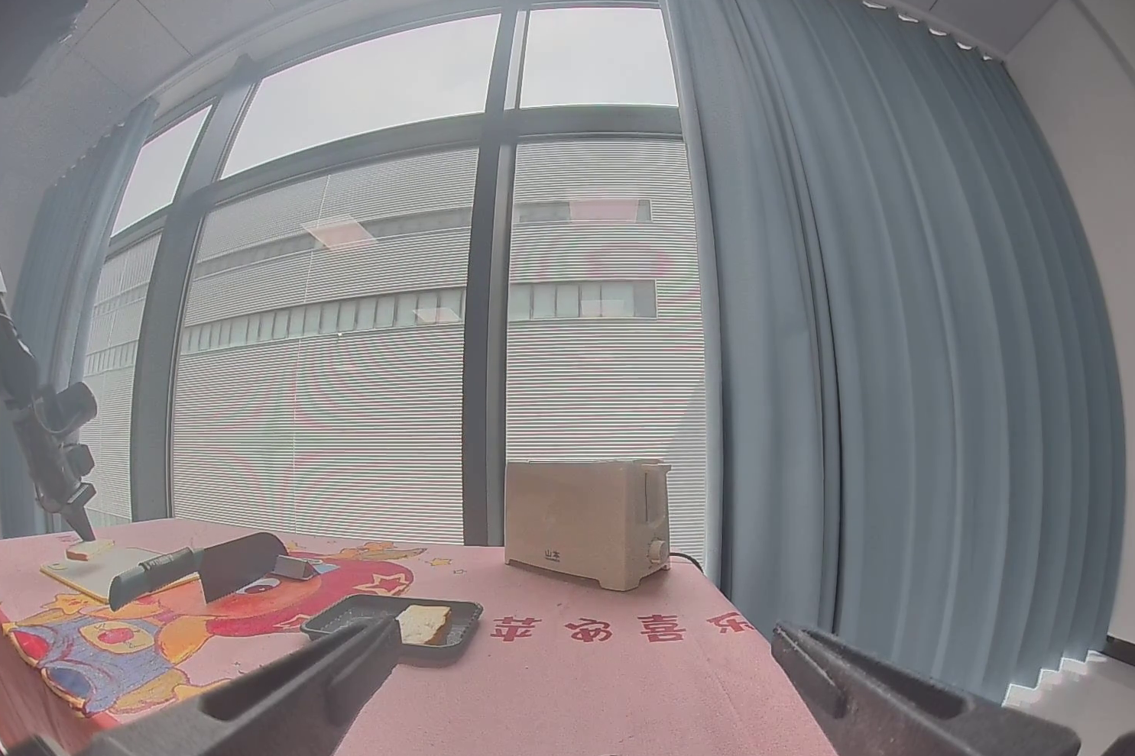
Give me the longest visible dimension of the toaster.
[A] 98.8 centimetres
[B] 23.8 centimetres
[C] 48.5 centimetres
Answer:
B
i wonder if the toaster is wider than 9 centimetres
[A] Yes
[B] No
Answer:
A
Estimate the camera's range to the toaster.
[A] 239.0 centimetres
[B] 141.0 centimetres
[C] 83.1 centimetres
[D] 49.0 centimetres
Answer:
D
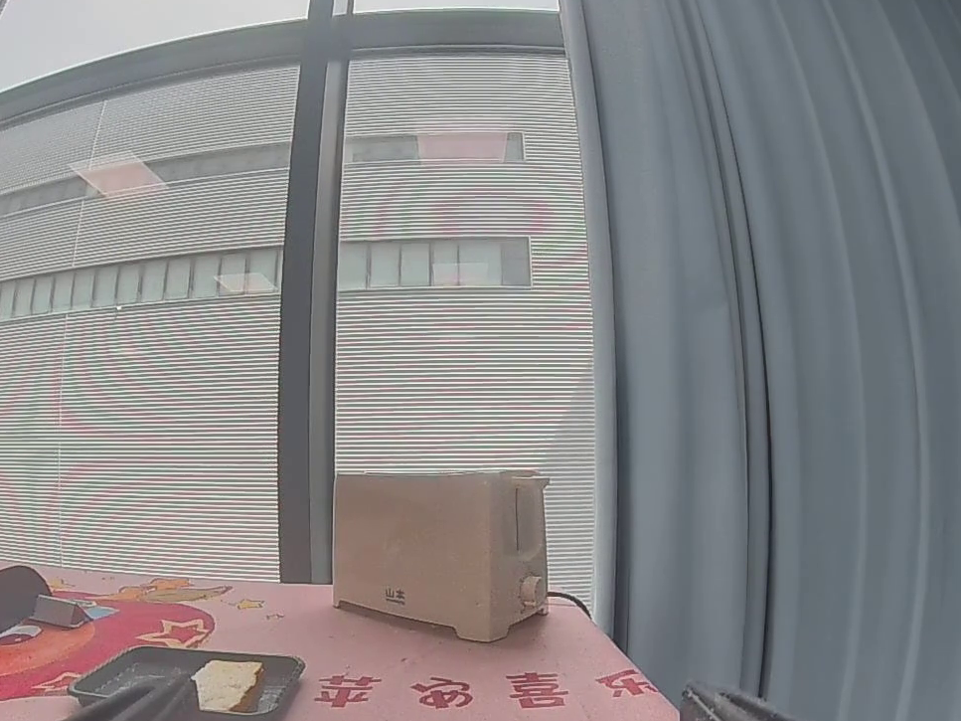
Estimate the camera's range to the toaster.
[A] 24.5 centimetres
[B] 49.9 centimetres
[C] 101.7 centimetres
Answer:
B
